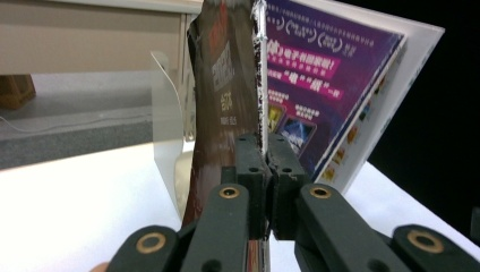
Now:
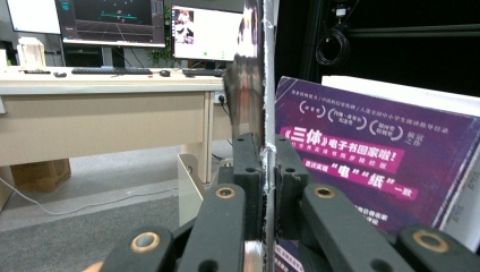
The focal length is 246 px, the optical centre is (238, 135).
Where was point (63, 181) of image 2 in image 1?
[29, 100]
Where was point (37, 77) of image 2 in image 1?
out of view
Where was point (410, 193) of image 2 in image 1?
[338, 94]
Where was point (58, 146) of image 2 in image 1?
[18, 60]
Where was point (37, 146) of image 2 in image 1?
out of view
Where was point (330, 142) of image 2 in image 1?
[285, 52]
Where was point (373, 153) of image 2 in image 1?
[317, 62]
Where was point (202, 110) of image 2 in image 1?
[177, 35]
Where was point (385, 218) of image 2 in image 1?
[317, 114]
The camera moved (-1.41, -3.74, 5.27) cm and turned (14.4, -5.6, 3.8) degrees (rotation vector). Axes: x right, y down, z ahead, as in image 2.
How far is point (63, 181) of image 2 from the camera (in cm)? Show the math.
Match in image 1: (29, 100)
Lens distortion: small
Corrected for the turn = (29, 100) rotated by (-14.4, 5.6, -3.8) degrees = (67, 175)
Parallax in y = 175 - 181 = -6 px, too small to triangulate
Depth by eye ~ 163.1 cm
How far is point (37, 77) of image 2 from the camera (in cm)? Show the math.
Match in image 1: out of view, so can't triangulate
Depth by eye ~ 115.0 cm
